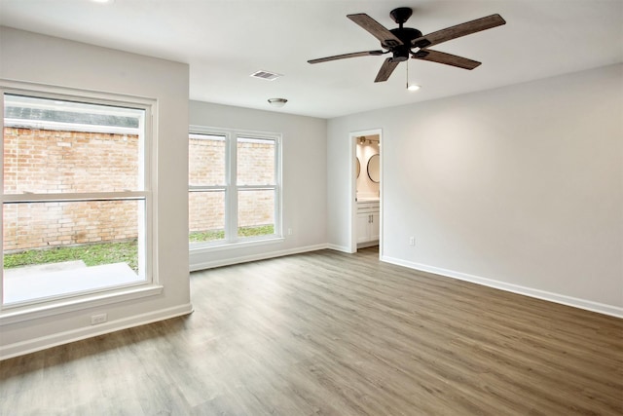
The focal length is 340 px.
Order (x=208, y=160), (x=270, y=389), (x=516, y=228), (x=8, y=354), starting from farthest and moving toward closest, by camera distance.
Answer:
(x=208, y=160) → (x=516, y=228) → (x=8, y=354) → (x=270, y=389)

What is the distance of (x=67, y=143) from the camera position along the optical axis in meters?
3.08

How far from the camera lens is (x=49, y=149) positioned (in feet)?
9.80

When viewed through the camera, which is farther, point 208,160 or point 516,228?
point 208,160

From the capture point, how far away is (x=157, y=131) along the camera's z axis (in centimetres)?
335

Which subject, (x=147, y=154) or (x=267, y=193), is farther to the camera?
(x=267, y=193)

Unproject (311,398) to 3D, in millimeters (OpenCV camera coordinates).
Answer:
(3, 1207, 2176)

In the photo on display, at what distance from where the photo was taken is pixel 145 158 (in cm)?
335

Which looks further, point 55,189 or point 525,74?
point 525,74

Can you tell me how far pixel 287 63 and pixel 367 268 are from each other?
10.7ft

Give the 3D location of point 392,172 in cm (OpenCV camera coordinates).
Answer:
(134, -58, 567)

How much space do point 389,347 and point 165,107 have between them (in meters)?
3.03

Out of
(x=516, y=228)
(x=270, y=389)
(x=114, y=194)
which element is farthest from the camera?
(x=516, y=228)

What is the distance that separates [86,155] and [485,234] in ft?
15.3

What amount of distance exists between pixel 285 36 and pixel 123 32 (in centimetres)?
130

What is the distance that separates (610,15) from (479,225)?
8.87 feet

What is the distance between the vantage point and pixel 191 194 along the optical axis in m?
5.28

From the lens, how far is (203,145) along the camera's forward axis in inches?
213

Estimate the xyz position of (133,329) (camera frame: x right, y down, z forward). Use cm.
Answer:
(-164, 113, 318)

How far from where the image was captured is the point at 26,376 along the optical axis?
95.2 inches

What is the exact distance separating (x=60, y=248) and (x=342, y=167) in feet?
15.2

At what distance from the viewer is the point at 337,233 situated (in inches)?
266

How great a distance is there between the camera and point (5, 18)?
2.52m
